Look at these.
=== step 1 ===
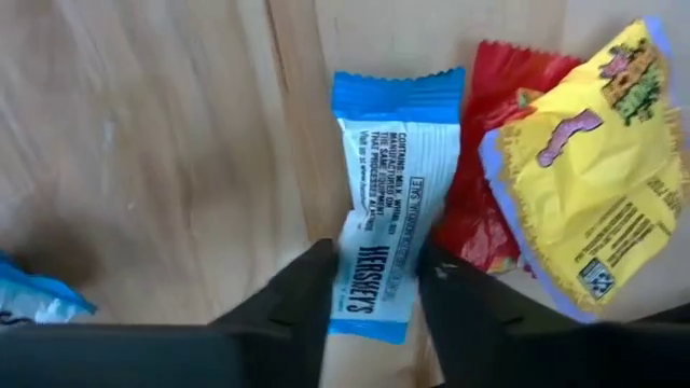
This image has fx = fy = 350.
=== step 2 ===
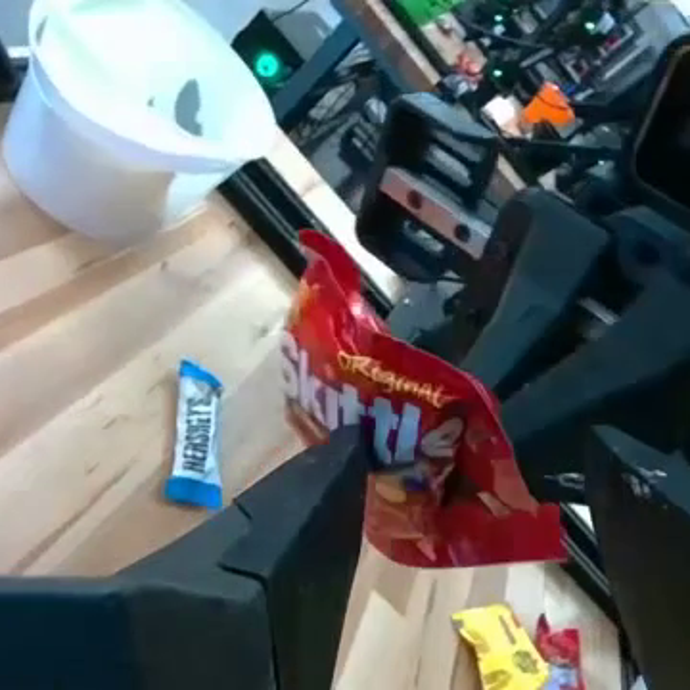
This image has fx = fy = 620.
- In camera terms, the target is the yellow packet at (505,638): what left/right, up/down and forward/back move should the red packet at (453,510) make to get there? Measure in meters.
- Right: 0.059 m, down: 0.202 m, forward: 0.381 m.
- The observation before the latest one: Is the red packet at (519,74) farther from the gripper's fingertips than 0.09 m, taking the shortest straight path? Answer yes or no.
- No.
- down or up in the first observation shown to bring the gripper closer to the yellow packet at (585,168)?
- Up.
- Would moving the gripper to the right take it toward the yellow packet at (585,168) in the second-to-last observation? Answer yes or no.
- Yes.
